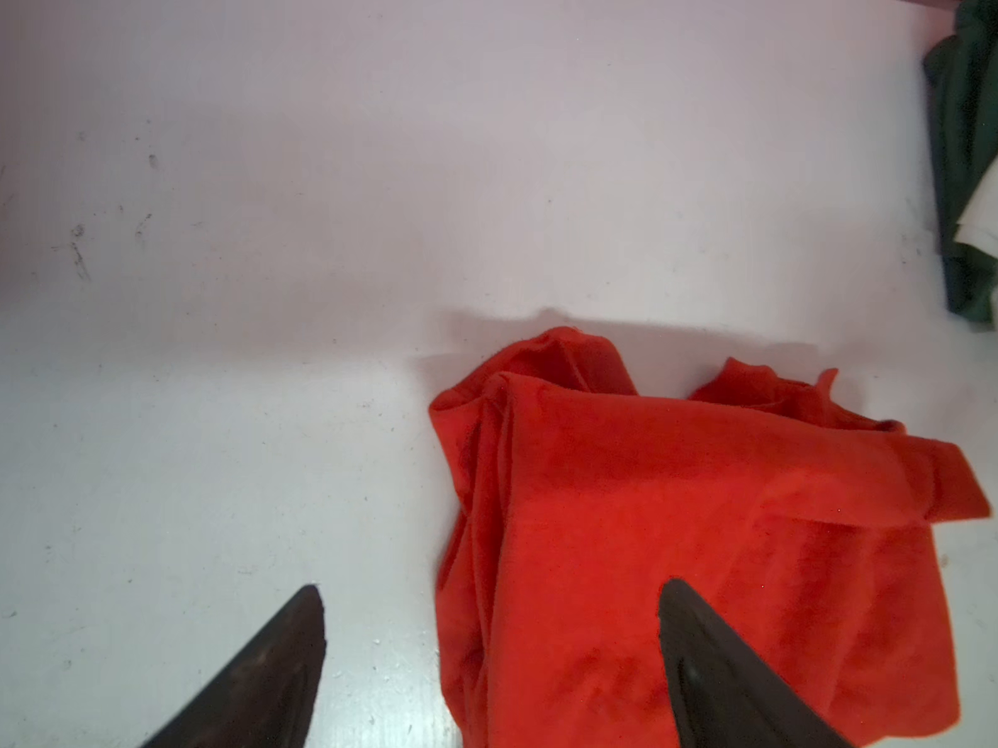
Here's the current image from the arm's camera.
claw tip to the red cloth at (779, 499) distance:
149 millimetres
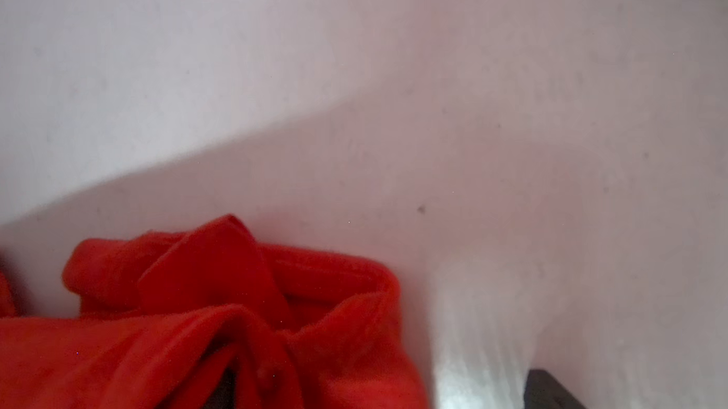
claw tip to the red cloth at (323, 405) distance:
20 millimetres
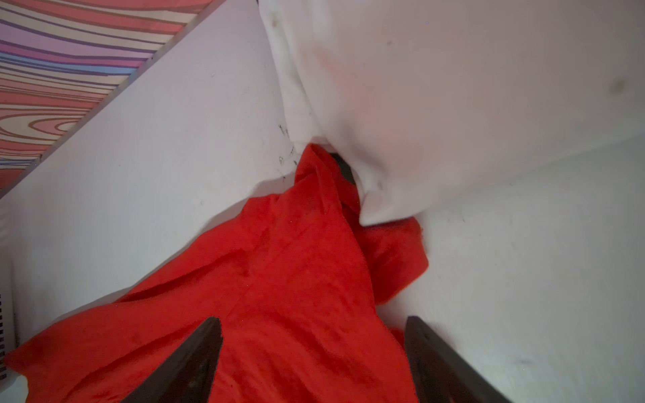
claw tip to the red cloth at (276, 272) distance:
105 millimetres
